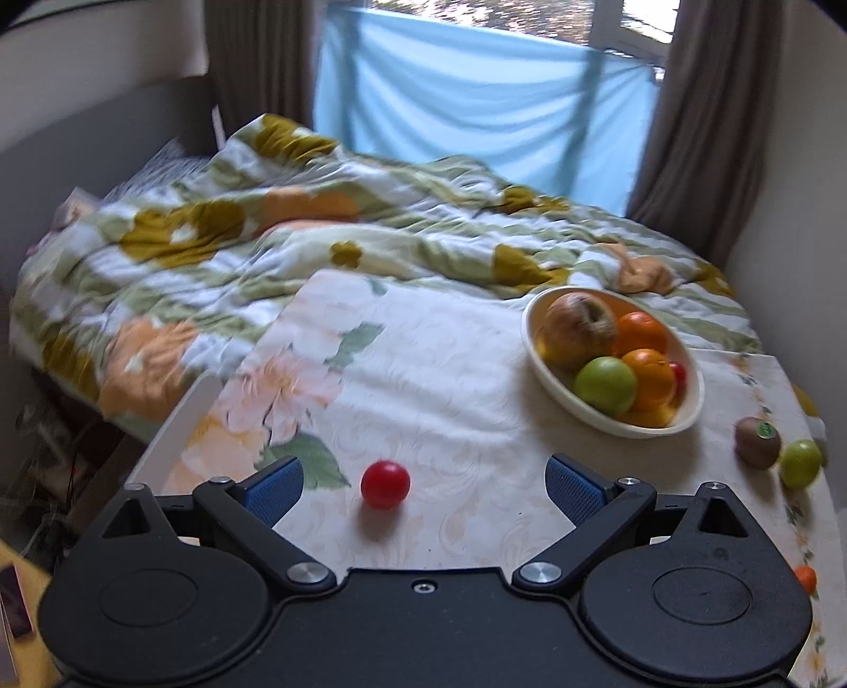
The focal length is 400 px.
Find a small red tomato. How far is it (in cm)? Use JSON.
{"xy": [386, 483], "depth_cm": 23.3}
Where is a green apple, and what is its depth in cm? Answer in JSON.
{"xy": [607, 383], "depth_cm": 27.7}
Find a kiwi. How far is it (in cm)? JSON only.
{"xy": [757, 438], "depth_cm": 27.0}
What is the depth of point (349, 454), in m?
0.27
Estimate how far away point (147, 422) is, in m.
0.54
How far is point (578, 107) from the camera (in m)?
1.14
